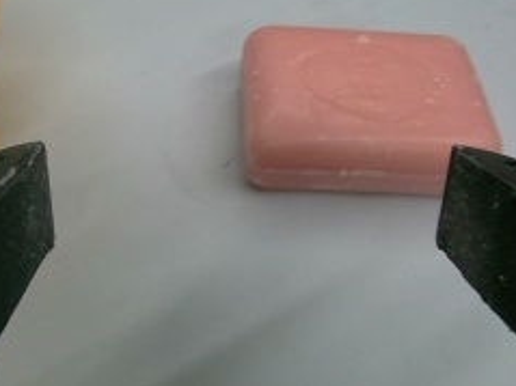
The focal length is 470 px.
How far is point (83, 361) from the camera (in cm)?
12.4
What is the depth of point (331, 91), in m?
0.14
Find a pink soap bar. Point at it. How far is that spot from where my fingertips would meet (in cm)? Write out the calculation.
Where the fingertips would meet: at (240, 171), depth ≈ 11.4 cm
Pink soap bar: at (363, 100), depth ≈ 14.1 cm
Forward = object depth - fingertip depth = 14.1 - 11.4 = 2.7 cm
Right of the fingertips ≈ 3.9 cm
Down from the fingertips ≈ -2.0 cm
Distance = sqrt(forward^2 + right^2 + down^2) = sqrt(2.7^2 + 3.9^2 + (-2.0)^2) = 5.1 cm
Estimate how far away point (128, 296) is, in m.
0.13
